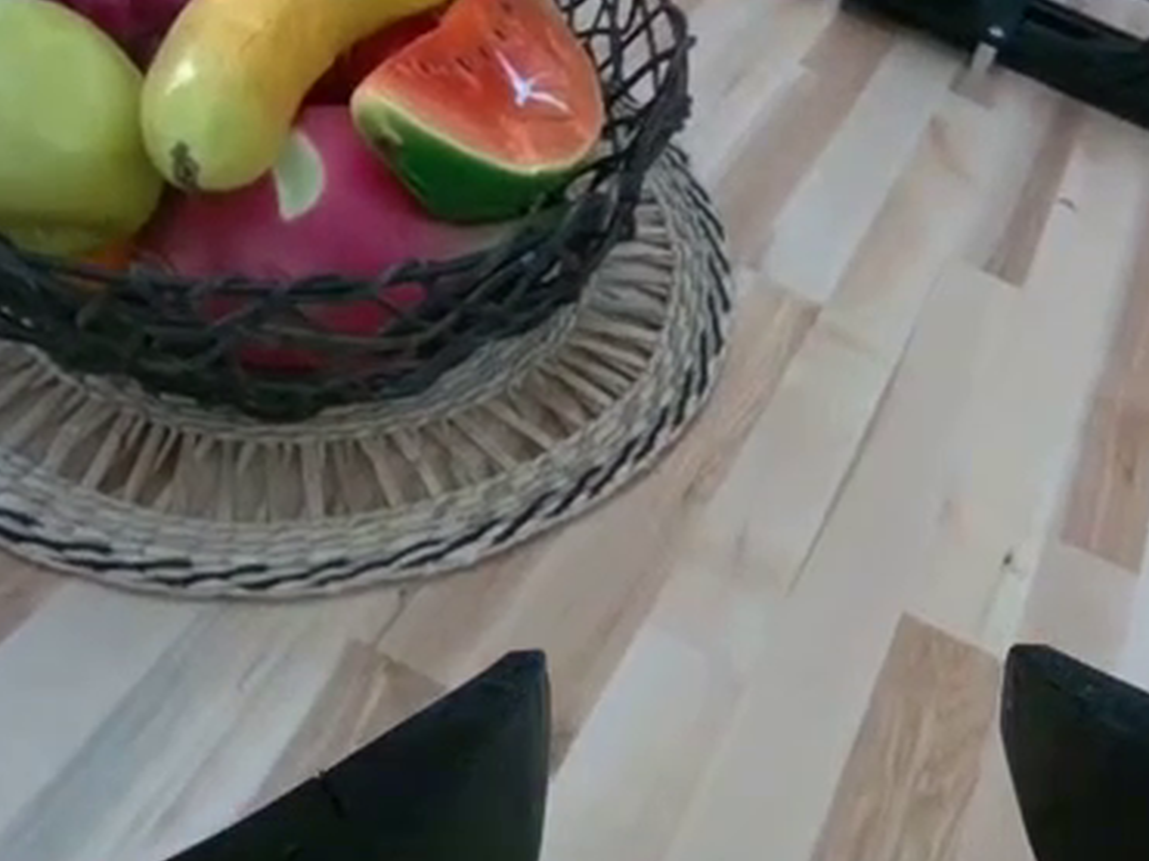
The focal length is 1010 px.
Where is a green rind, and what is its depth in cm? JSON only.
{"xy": [472, 187], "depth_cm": 32.3}
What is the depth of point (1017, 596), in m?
0.412
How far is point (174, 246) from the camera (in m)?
0.307
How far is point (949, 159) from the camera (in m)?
0.584
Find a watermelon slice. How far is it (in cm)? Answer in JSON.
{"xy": [478, 109], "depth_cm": 32.3}
